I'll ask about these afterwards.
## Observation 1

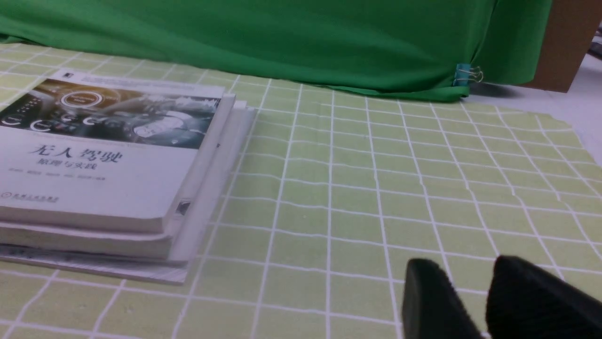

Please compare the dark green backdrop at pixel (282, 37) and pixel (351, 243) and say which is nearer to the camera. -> pixel (351, 243)
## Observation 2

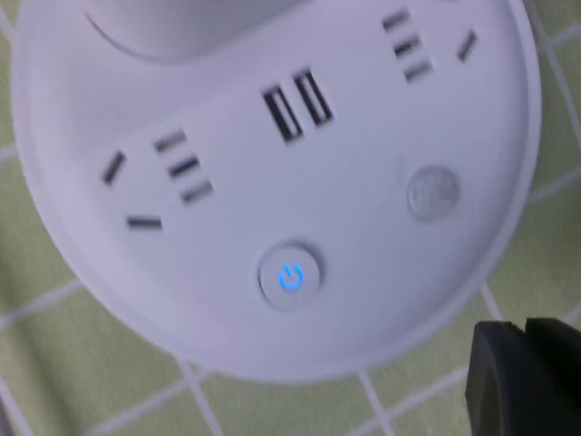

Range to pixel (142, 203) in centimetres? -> 13.1 cm
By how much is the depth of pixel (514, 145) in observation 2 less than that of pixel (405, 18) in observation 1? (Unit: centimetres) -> 43.0 cm
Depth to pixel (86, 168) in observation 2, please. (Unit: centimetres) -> 13.0 cm
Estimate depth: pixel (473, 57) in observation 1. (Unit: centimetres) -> 59.7 cm
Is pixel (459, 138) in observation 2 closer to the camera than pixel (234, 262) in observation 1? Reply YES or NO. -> YES
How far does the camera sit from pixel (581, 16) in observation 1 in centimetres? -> 61.5 cm
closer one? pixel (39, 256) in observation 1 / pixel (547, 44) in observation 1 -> pixel (39, 256) in observation 1
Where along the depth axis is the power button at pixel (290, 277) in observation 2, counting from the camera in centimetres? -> 13.6 cm
